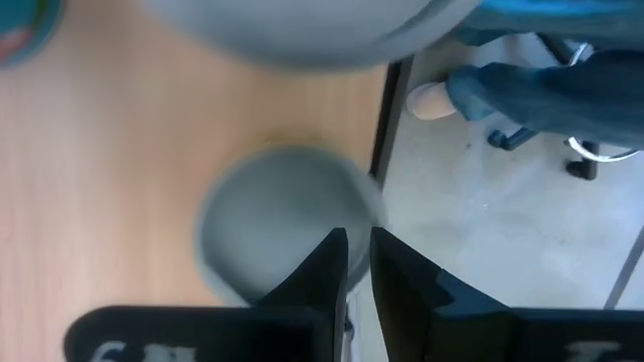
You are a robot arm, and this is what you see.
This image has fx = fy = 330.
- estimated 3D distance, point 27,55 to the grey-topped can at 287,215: 10.1 cm
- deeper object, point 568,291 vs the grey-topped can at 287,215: point 568,291
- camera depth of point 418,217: 117.9 cm
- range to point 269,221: 13.6 cm
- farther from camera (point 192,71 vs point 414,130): point 414,130
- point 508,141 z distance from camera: 110.6 cm
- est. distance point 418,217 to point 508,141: 40.2 cm
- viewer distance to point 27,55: 10.2 cm
